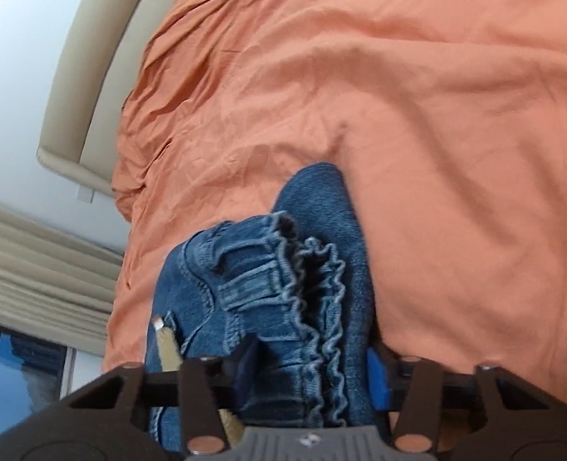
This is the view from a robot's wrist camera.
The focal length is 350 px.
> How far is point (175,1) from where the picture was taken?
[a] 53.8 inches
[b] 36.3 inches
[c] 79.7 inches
[b]
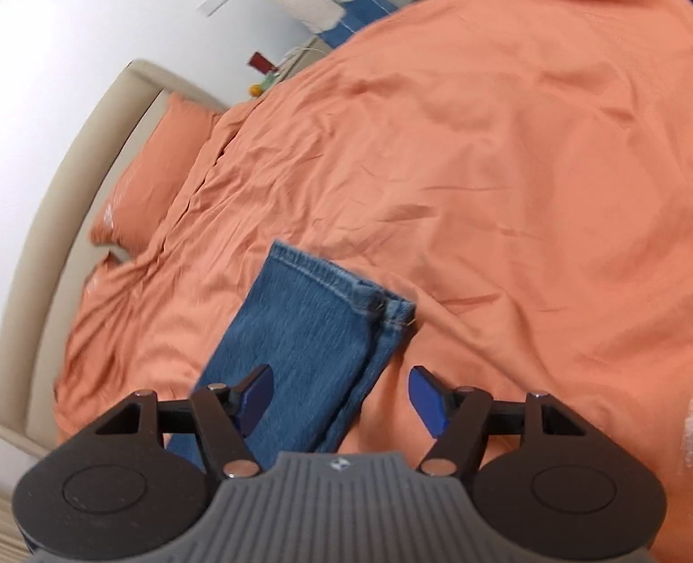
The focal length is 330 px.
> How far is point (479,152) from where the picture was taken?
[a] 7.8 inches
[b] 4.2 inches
[a]
